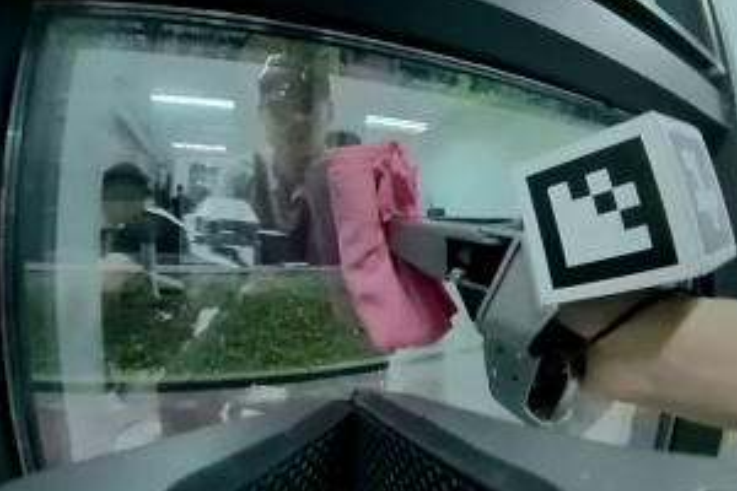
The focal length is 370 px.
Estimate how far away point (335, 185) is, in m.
0.262
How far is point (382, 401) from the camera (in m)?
0.096
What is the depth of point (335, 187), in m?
0.262
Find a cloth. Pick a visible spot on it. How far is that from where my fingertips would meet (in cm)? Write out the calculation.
Where the fingertips would meet: at (375, 385), depth ≈ 11.0 cm
Cloth: at (374, 268), depth ≈ 25.5 cm
Forward = object depth - fingertip depth = 25.5 - 11.0 = 14.5 cm
Right of the fingertips ≈ 0.9 cm
Down from the fingertips ≈ -1.6 cm
Straight-line distance = √(forward² + right² + down²) = √(14.5² + 0.9² + (-1.6)²) = 14.6 cm
